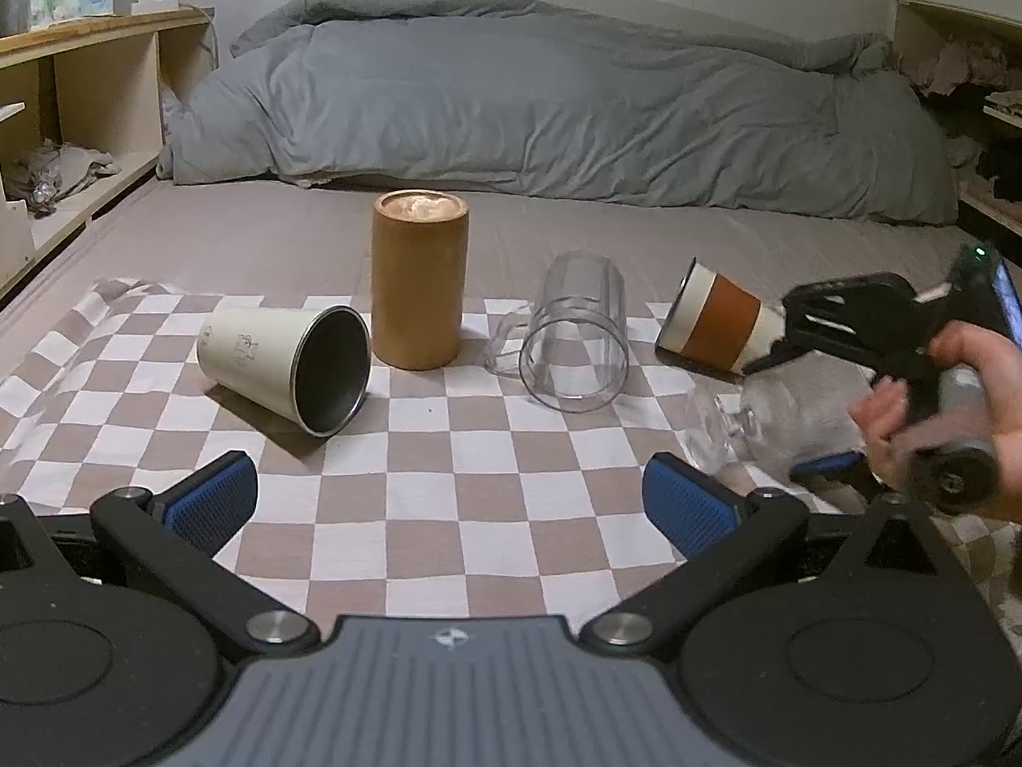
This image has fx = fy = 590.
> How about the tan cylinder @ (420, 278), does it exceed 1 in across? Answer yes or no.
Yes.
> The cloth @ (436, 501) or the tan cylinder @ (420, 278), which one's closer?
The cloth.
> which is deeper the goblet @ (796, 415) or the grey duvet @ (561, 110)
The grey duvet.
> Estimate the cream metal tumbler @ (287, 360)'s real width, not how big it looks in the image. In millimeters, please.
Around 65 mm.
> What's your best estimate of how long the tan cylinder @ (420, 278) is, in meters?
Around 0.132 m.
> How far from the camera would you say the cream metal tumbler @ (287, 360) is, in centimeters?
Around 32.5 cm.
